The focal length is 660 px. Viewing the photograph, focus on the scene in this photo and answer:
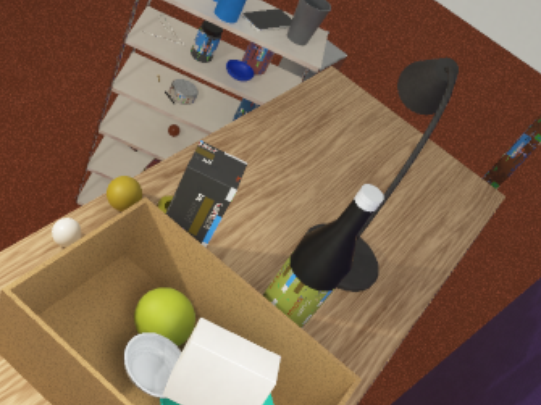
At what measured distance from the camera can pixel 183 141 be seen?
2140 mm

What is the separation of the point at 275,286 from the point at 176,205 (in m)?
0.18

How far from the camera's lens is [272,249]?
3.711 feet

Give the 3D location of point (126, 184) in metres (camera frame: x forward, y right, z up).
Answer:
(1.010, -0.221, 0.028)

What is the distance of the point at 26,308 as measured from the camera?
2.331ft

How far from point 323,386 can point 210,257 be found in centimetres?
23.0

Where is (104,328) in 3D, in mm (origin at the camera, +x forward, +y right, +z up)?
(874, -226, -171)

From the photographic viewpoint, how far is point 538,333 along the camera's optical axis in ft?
4.16

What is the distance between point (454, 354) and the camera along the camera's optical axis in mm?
1793

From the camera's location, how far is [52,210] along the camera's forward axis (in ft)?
7.04

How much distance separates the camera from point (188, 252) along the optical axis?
90.8 centimetres

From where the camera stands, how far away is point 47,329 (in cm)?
70.4

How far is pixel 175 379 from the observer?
0.75 metres

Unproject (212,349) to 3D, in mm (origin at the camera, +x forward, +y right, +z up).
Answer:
(733, -65, -165)
